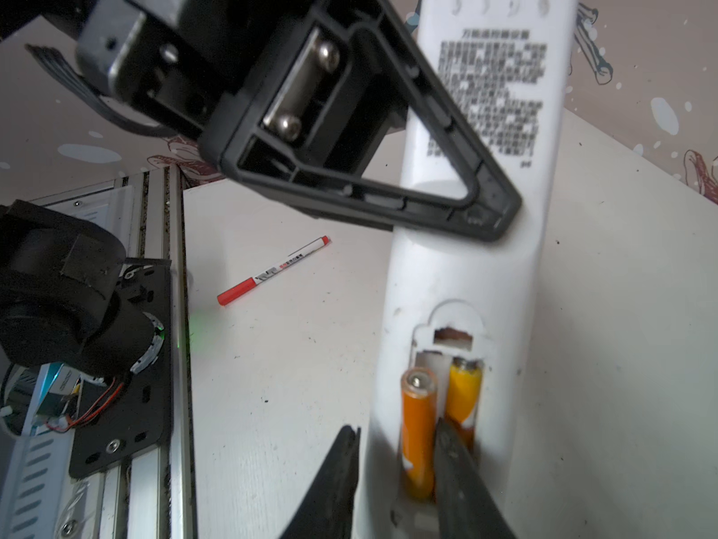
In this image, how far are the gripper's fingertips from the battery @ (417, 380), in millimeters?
23 mm
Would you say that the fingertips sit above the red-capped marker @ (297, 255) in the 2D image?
no
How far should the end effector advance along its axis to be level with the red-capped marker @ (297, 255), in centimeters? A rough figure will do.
28 cm
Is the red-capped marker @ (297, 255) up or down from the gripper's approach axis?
down
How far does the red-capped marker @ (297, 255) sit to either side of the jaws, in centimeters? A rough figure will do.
left by 12 cm
